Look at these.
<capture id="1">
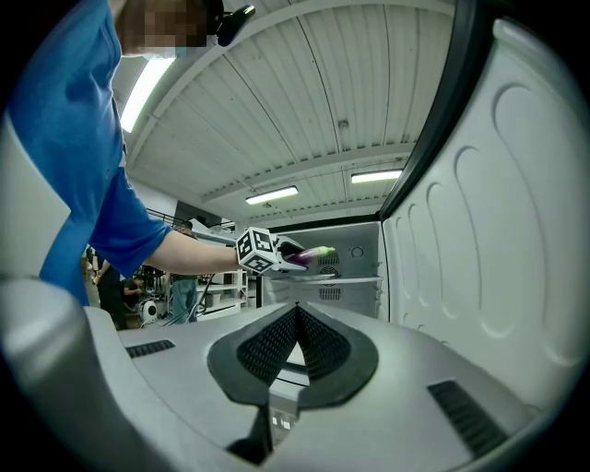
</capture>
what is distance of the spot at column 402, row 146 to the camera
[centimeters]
169
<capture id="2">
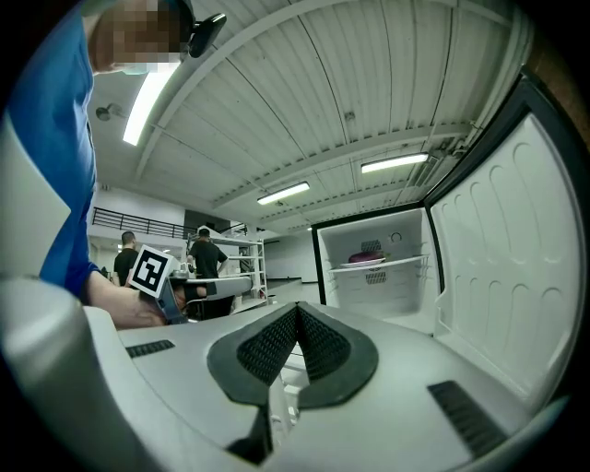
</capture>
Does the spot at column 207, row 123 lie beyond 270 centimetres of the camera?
no
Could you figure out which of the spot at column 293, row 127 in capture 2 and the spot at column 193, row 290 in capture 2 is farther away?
spot at column 293, row 127 in capture 2
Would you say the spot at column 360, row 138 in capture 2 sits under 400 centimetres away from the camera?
yes
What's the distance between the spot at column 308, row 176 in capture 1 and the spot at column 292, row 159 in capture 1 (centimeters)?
56
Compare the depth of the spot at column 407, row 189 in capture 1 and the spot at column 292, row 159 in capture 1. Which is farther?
spot at column 292, row 159 in capture 1
